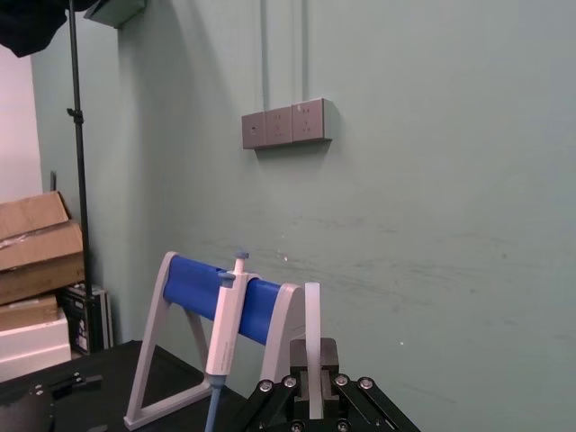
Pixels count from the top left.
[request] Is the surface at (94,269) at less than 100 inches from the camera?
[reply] yes
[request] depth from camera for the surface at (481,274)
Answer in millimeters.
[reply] 614 millimeters
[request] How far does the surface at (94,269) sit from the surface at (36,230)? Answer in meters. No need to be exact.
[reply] 0.32 meters
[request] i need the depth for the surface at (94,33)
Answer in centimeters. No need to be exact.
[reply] 155 centimeters
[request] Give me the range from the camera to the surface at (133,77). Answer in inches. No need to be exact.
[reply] 53 inches
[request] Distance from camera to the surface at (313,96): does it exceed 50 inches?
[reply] no
